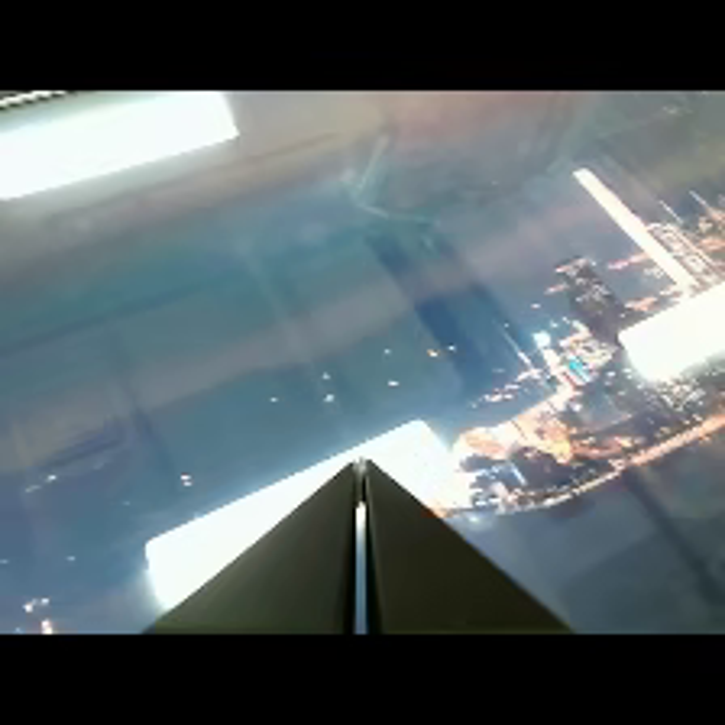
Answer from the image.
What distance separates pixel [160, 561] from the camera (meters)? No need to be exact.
0.55
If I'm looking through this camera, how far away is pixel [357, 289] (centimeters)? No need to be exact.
70
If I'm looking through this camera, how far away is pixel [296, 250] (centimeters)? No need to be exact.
72
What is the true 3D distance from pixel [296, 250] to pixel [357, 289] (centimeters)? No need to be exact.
7
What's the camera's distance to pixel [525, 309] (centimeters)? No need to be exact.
71
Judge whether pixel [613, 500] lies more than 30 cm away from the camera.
Yes.
